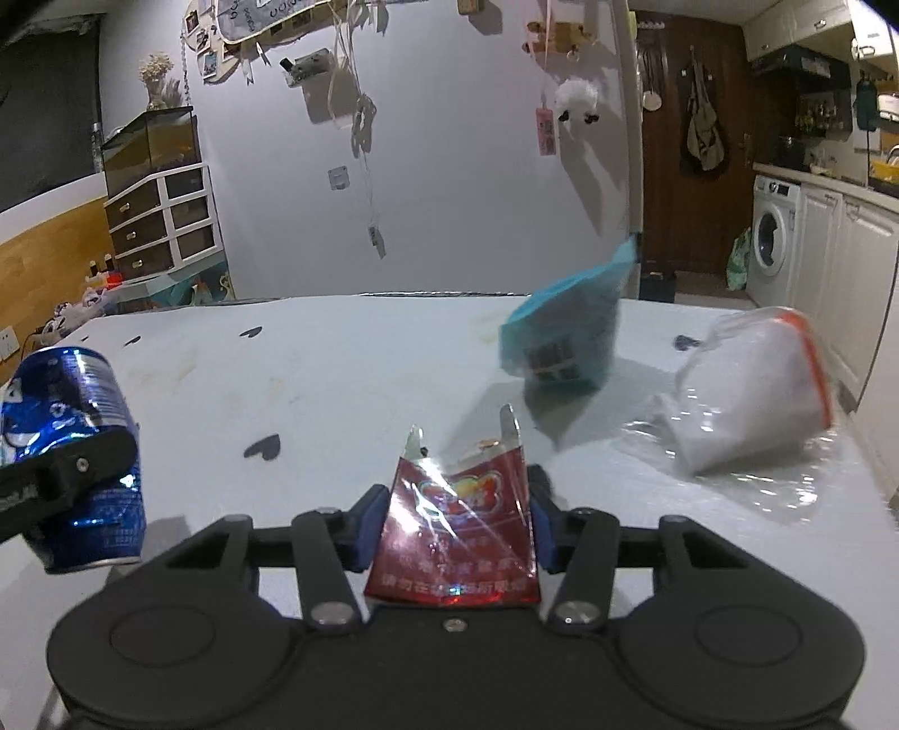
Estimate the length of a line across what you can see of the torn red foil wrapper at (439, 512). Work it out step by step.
Physical span ≈ 4.0 cm
Endpoints: (386, 518), (529, 504)
Apparent span = √((529 − 386)² + (518 − 504)²) = 144 px
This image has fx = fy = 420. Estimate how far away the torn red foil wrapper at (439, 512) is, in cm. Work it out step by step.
Distance from the camera = focal length × physical span ÷ apparent span = 420 × 4.0 ÷ 144 = 11.7 cm
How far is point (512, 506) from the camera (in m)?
0.114
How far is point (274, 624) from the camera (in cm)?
5.0
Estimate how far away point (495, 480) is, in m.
0.123
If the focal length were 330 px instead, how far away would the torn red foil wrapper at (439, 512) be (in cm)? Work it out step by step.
Distance from the camera = focal length × physical span ÷ apparent span = 330 × 4.0 ÷ 144 = 9.2 cm
